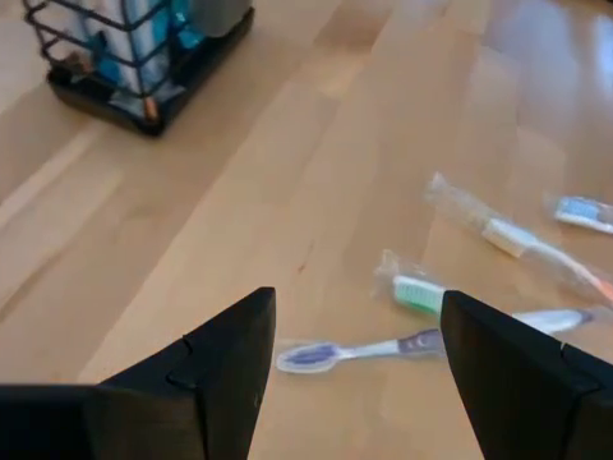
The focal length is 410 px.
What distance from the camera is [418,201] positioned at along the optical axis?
0.284 m

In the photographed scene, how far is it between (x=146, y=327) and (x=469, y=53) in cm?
36.7

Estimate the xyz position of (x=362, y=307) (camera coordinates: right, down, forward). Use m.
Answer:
(0.032, 0.044, 0.236)

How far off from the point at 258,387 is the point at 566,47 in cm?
49.4

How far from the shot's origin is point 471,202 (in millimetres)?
291

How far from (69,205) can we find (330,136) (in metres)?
0.175

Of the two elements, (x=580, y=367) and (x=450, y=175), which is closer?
(x=580, y=367)

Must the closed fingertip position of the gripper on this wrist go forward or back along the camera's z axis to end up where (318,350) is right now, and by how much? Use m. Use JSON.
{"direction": "forward", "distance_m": 0.104}

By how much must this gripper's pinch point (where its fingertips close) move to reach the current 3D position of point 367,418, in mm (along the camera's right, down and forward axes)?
(17, 74, 96)

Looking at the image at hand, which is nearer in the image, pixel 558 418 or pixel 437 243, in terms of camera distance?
pixel 558 418

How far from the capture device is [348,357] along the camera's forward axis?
21.6 cm

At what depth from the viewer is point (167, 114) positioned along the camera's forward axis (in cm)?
27.4

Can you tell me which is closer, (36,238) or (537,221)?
(36,238)

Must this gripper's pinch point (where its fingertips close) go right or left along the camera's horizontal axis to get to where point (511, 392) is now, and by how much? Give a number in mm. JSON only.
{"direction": "right", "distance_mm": 23}

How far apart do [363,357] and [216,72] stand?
23.6 cm

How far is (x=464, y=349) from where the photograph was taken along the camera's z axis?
0.297 feet

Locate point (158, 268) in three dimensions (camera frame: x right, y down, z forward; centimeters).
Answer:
(-8.1, 2.2, 23.0)

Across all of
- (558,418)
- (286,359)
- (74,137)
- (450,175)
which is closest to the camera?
(558,418)

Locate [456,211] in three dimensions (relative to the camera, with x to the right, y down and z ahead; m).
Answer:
(0.104, -0.013, 0.284)

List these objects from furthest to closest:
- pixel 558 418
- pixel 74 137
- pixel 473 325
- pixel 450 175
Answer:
pixel 450 175, pixel 74 137, pixel 473 325, pixel 558 418

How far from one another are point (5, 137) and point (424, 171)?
0.902 feet

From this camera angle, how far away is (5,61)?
29.2 cm

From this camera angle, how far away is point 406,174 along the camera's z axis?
0.968 feet

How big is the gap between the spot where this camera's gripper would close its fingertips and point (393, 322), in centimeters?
13.4

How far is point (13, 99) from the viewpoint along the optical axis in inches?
10.87

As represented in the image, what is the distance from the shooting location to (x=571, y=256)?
28.0 cm

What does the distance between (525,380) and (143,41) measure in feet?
0.790
